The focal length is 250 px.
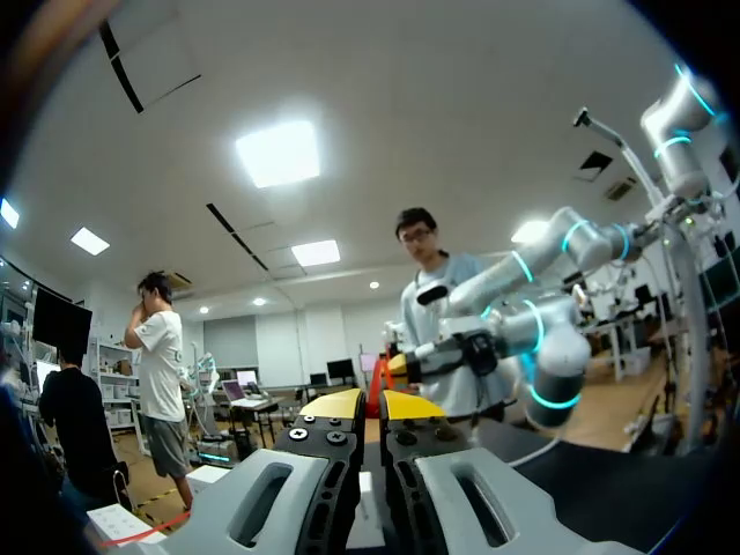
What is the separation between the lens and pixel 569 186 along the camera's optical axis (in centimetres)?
243.7

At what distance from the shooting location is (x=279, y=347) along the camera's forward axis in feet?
15.78

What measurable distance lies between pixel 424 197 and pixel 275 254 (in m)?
2.07

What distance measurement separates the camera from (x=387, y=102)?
1.38m

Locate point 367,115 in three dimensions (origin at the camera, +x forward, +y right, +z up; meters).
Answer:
(1.473, -0.060, 1.241)

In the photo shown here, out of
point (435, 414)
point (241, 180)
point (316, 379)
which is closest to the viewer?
point (435, 414)

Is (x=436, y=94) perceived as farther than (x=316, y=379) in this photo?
No

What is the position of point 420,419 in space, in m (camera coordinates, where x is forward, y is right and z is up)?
(0.073, 0.015, -0.045)

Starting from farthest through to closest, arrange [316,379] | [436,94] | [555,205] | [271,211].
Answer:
[316,379] → [555,205] → [271,211] → [436,94]

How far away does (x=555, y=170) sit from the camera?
2136 mm

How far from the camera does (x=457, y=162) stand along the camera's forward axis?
205.7 cm

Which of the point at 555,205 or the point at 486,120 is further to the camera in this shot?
the point at 555,205

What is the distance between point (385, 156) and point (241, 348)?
16.090 feet

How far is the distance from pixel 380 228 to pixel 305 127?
176.8 centimetres

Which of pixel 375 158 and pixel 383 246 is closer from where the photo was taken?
pixel 375 158

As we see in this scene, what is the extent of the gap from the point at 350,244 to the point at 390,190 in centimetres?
113.5

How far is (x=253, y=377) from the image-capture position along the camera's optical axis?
183.51 inches

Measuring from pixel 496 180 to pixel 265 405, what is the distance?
11.305ft

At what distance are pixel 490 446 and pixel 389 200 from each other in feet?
8.07

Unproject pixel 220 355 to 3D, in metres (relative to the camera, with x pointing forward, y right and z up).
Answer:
(4.689, -3.587, -1.625)

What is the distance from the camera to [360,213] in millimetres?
2659

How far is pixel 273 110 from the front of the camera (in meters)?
1.25

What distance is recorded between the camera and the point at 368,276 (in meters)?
4.22
